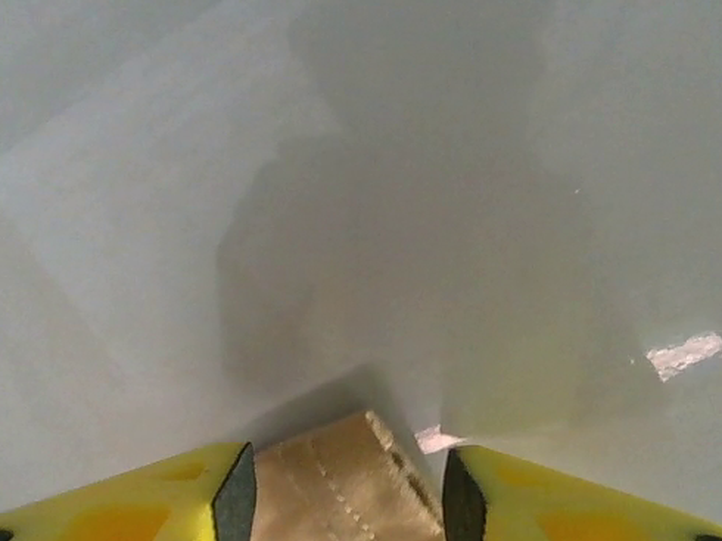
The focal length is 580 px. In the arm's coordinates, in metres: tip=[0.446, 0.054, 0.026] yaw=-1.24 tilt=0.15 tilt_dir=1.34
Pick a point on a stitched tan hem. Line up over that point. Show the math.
Stitched tan hem: pixel (338, 516)
Where the gripper would land: (353, 456)
Error right in the image ≈ -0.003 m
Error up in the image ≈ -0.015 m
Image right, in the arm's axes = (cos(yaw), sin(yaw)) = (cos(-1.24), sin(-1.24)) = (0.325, -0.946)
Image up, in the arm's axes = (-sin(yaw), cos(yaw)) = (0.946, 0.325)
Move = error right × image right + error up × image up = -0.003 × (0.325, -0.946) + (-0.015) × (0.946, 0.325) = (-0.015, -0.002) m
Target = tip + move = (0.446, 0.054) + (-0.015, -0.002) = (0.431, 0.052) m
Length of the move = √((-0.015)² + (-0.002)²) = 0.015 m
Already lined up (within 0.02 m)? 0.015 < 0.02, so yes
